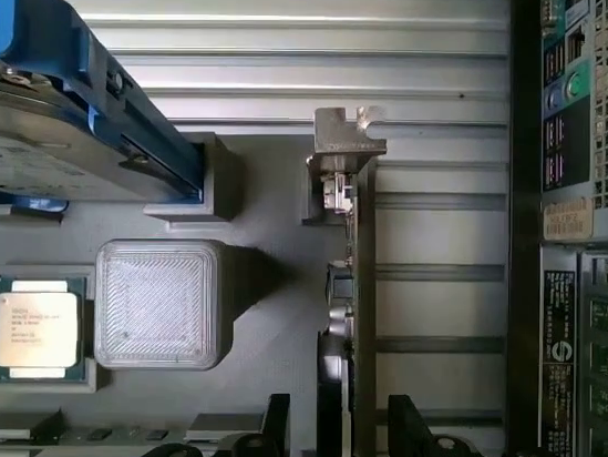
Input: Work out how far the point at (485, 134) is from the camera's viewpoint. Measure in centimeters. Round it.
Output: 24
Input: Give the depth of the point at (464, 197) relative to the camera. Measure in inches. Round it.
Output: 10
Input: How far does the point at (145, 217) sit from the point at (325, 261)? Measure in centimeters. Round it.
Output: 10
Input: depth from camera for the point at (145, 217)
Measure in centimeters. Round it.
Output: 24
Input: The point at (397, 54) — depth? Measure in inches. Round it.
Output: 10
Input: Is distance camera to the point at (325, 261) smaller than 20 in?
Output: Yes
